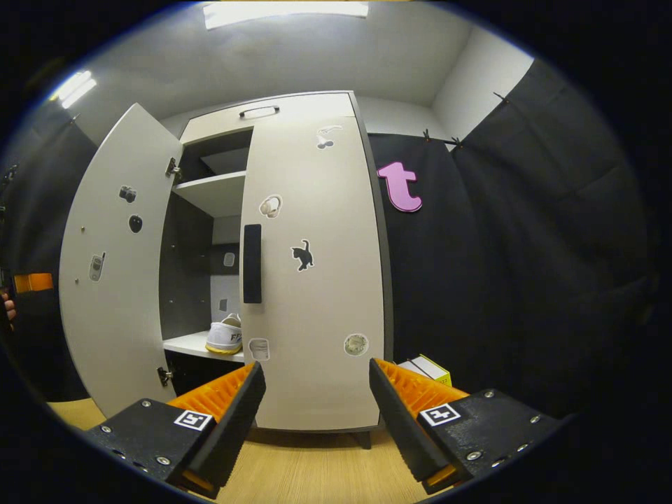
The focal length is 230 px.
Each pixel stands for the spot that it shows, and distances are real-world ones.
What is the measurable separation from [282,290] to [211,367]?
1.644ft

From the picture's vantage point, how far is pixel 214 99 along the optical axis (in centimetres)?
147.3

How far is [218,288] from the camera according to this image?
66.8 cm

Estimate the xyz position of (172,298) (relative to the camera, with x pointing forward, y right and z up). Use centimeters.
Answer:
(45.6, -42.0, -13.6)

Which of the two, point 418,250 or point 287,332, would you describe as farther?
point 418,250

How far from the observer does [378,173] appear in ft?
3.08

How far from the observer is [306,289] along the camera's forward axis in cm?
36.8

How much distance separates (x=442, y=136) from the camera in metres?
1.61

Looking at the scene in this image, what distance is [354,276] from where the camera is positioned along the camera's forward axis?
374 mm

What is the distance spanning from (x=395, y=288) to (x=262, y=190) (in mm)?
645

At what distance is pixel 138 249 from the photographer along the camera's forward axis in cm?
33.4

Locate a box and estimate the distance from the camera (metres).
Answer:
[427,366], 0.461 metres

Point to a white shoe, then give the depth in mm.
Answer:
(225, 337), 402 mm

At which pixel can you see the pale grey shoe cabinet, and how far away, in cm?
(283,112), 48.8 cm

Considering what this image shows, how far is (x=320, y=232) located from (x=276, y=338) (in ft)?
0.74

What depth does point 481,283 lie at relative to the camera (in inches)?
32.48

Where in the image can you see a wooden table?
(311, 469)

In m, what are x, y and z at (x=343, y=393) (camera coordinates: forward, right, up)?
(0.331, 0.021, -0.290)

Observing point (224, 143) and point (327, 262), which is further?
point (224, 143)

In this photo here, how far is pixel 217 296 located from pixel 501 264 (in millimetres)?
1114

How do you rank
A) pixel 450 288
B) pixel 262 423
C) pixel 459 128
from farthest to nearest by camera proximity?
pixel 459 128 → pixel 450 288 → pixel 262 423
